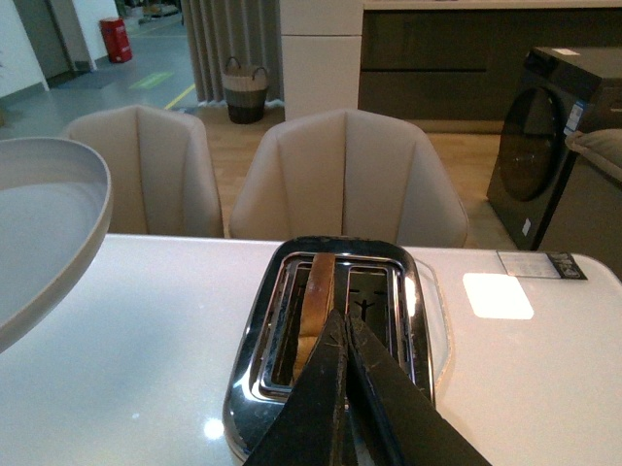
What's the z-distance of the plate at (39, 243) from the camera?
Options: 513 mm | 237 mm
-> 237 mm
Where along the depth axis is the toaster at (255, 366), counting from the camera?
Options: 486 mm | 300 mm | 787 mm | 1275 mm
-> 300 mm
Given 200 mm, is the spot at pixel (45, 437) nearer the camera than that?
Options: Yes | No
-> No
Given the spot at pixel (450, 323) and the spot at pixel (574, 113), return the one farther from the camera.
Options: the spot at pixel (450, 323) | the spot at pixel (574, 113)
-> the spot at pixel (574, 113)
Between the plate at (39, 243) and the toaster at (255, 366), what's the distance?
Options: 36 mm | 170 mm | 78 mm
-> 170 mm
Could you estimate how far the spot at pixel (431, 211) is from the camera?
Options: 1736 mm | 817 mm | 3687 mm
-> 817 mm
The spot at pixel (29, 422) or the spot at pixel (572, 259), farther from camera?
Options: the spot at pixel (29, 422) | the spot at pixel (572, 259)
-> the spot at pixel (572, 259)
